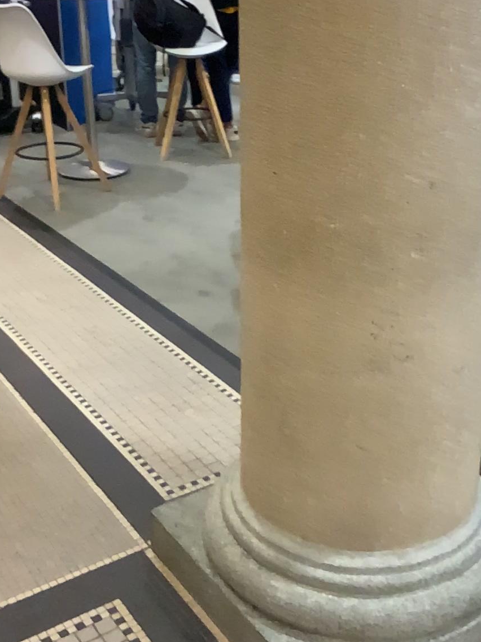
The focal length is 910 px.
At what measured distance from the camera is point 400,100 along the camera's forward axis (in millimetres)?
1506

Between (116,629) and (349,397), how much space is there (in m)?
0.80

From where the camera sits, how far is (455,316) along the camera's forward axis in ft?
5.63

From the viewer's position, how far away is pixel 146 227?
15.2ft

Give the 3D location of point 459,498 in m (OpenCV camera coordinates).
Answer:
(0.46, 0.37, 1.94)

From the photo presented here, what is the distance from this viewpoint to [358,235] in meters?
1.61

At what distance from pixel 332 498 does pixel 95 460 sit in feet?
3.44

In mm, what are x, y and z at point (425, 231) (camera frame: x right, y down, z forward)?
(333, -160, 1614)

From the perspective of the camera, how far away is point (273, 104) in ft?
5.25

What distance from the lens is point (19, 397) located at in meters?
3.07

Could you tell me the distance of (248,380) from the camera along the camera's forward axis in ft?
6.18

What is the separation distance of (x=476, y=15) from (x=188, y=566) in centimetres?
140

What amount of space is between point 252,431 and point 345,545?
30 cm

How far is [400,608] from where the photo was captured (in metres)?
1.87

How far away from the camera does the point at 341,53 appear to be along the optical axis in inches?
58.6

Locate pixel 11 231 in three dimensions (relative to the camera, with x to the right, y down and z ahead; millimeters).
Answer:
(-1161, -452, 4589)
